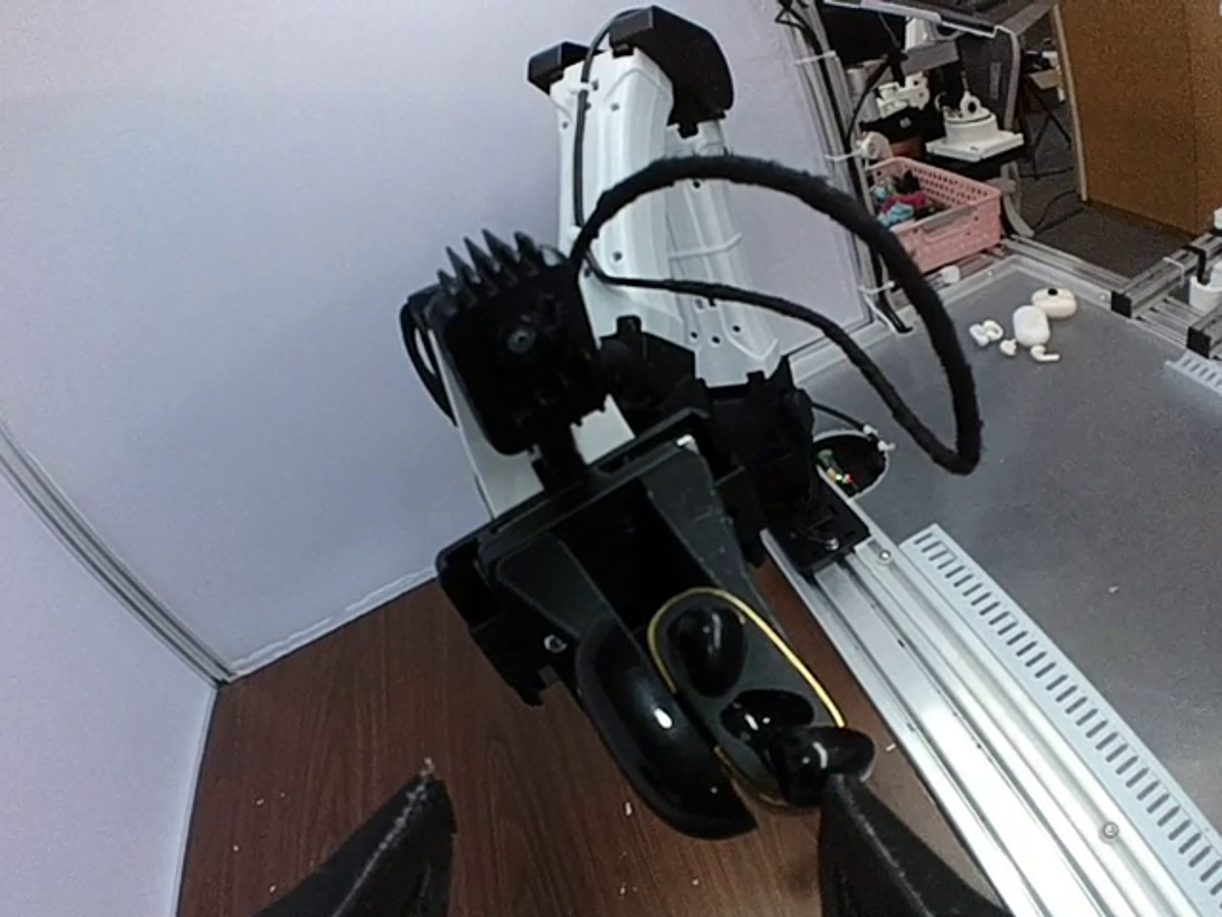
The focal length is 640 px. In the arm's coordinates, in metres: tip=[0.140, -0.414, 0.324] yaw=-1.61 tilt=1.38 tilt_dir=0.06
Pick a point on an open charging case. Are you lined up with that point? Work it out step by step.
Open charging case: pixel (669, 746)
Going straight down, the gripper lands at: (650, 825)
Error right in the picture: about 0.004 m
Error up in the picture: about 0.014 m
Picture right, in the arm's axes = (cos(yaw), sin(yaw)) = (cos(-1.61), sin(-1.61)) = (-0.039, -0.999)
Picture up, in the arm's axes = (-sin(yaw), cos(yaw)) = (0.999, -0.039)
Move = error right * picture right + error up * picture up = 0.004 * (-0.039, -0.999) + 0.014 * (0.999, -0.039) = (0.014, -0.005) m
Target = tip + move = (0.140, -0.414) + (0.014, -0.005) = (0.154, -0.419) m
Length of the move = sqrt(0.014^2 + (-0.005)^2) = 0.015 m
Lined up (within 0.02 m)? 0.015 < 0.02, so yes
